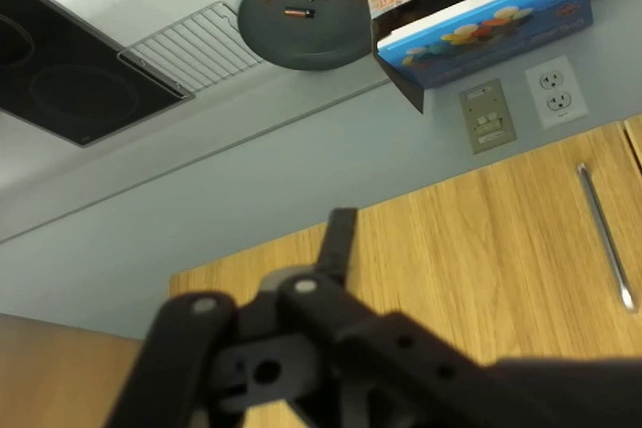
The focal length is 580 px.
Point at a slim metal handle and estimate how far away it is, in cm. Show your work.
Location: (583, 171)
Endpoints: (581, 163), (632, 312)
Apparent size = sqrt((632 - 581)^2 + (312 - 163)^2) = 157 px
Physical size: about 11.2 cm
Depth = focal length * physical size / apparent size = 580 * 11.2 / 157 = 41.4 cm
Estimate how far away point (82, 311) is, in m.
1.19
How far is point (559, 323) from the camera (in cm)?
41.0
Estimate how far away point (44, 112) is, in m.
1.12
